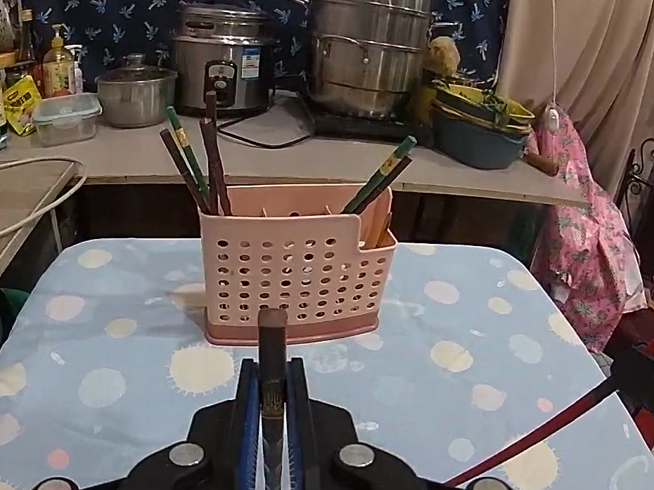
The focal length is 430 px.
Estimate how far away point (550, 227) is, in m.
0.908
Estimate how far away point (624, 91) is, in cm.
96.1
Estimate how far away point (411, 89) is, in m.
0.875
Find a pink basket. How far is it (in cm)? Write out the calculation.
Location: (284, 250)
Edge pixels: (203, 267), (392, 258)
Apparent size = √((392 − 203)² + (267 − 258)²) = 189 px
Physical size ≈ 17.9 cm
Distance from the camera = focal length × physical size / apparent size = 430 × 17.9 / 189 = 40.7 cm
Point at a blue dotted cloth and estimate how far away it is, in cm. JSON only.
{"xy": [104, 371], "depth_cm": 38.1}
